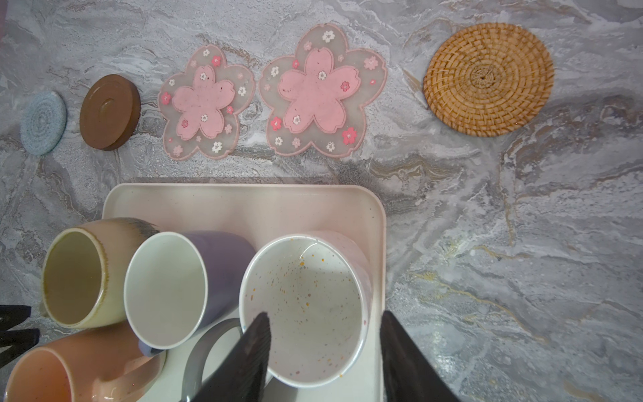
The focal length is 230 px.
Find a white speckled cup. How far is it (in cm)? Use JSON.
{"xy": [306, 278], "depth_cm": 23.6}
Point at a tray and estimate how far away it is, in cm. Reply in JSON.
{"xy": [262, 212], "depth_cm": 26.5}
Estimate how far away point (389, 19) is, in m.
0.254
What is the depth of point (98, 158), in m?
0.350
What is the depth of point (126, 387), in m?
0.197
